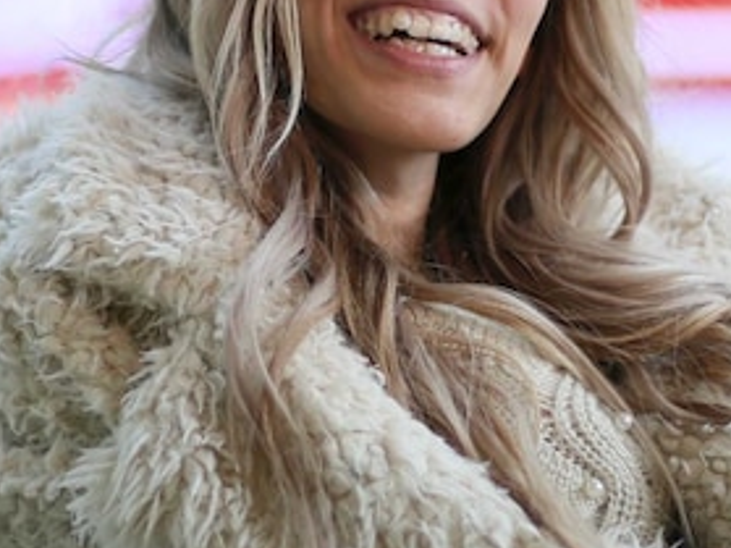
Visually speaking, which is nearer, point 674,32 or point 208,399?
point 208,399

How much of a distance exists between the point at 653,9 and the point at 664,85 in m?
0.20

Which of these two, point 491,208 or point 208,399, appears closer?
point 208,399

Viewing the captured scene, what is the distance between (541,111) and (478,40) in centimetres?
21

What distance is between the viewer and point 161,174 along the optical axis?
63.2 inches

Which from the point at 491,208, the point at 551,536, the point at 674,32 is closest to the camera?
the point at 551,536

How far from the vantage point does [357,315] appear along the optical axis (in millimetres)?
1679

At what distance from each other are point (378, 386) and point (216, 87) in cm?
28

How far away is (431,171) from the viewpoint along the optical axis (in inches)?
75.6

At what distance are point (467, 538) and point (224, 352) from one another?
0.20 m

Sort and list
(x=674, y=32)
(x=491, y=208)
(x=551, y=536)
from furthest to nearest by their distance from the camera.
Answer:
1. (x=674, y=32)
2. (x=491, y=208)
3. (x=551, y=536)

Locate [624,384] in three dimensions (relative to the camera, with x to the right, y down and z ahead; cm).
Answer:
(21, 9, 185)

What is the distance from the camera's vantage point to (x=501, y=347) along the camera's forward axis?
5.75ft

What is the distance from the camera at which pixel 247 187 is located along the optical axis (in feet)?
5.38

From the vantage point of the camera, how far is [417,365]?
166cm

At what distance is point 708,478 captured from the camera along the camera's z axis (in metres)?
1.76

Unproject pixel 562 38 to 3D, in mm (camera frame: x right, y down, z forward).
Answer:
(169, -203, 2006)

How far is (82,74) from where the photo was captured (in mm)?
1775

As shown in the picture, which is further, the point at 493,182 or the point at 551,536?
the point at 493,182

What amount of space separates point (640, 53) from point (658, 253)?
0.65 feet

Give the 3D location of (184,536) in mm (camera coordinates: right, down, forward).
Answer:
(-109, 160, 1439)

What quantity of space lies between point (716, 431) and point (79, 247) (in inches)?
21.4

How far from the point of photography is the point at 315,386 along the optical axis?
1.49 m
